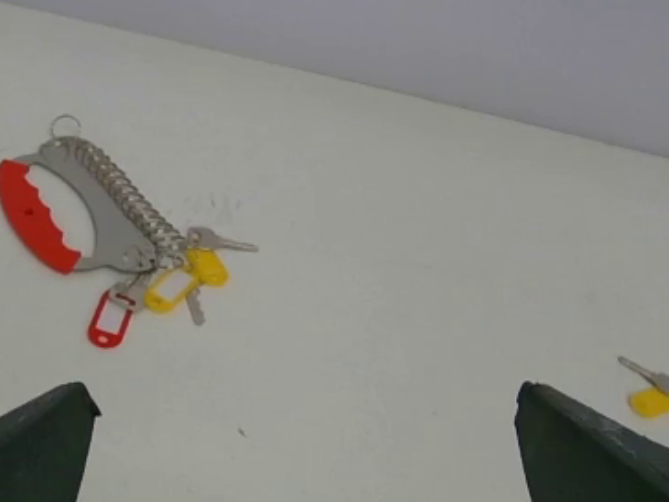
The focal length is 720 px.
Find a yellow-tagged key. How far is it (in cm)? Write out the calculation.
Position in the image: (204, 262)
Edge pixels: (191, 250), (224, 282)
Apparent span = sqrt((224 - 191)^2 + (282 - 250)^2) = 46 px
Real span: about 3.4 cm
Distance from the camera = focal length * real span / apparent span = 720 * 3.4 / 46 = 53.2 cm
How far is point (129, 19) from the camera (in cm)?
67.9
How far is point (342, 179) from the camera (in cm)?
62.5
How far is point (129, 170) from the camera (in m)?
0.559
